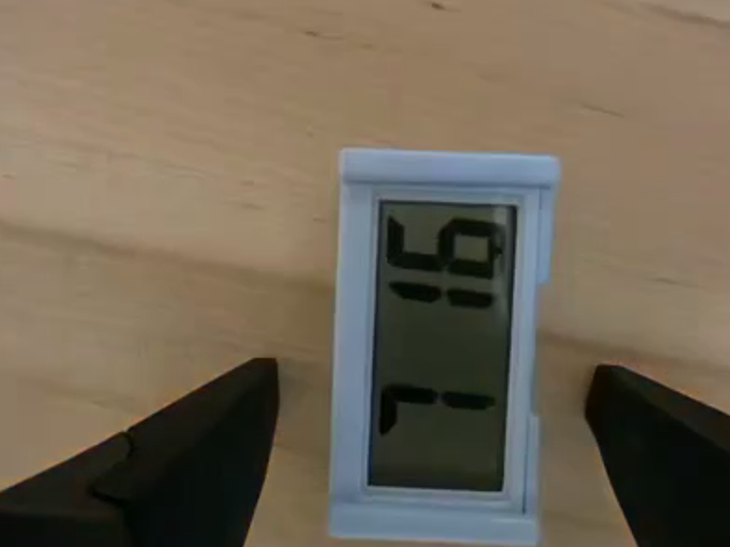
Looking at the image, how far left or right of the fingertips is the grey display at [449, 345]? Right: 0.1 cm
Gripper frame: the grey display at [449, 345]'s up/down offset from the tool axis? Up: 1.4 cm
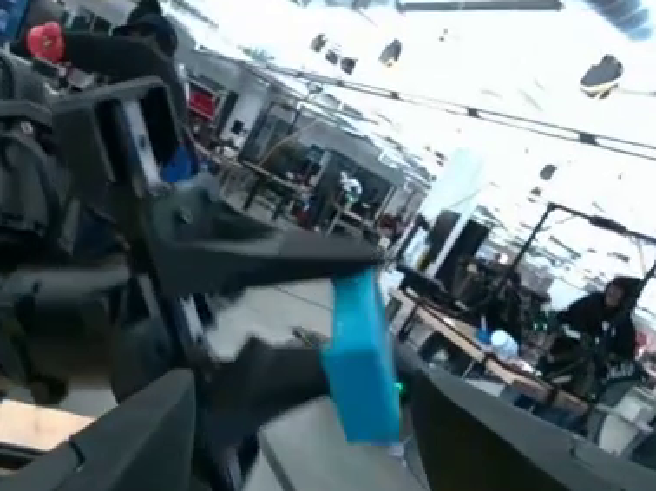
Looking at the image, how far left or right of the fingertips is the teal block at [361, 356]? Right: 1.8 cm
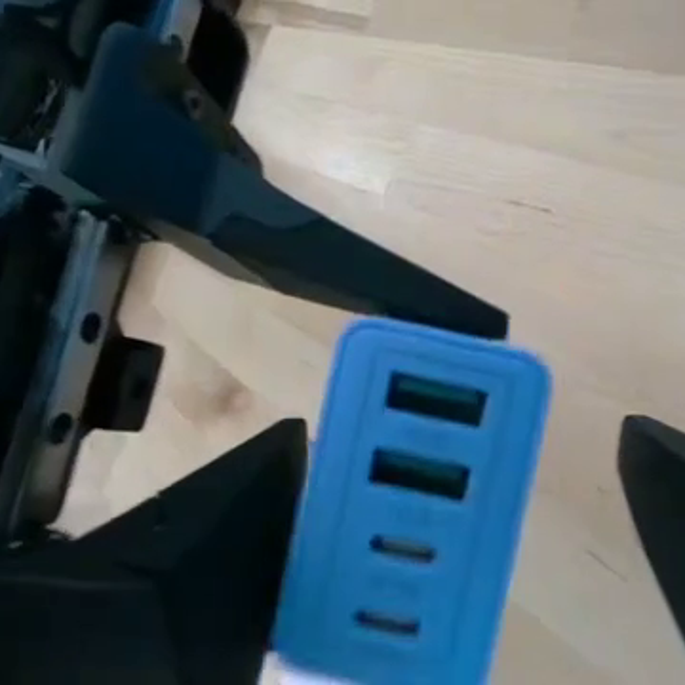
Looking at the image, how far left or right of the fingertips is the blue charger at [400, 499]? Left: 1.2 cm
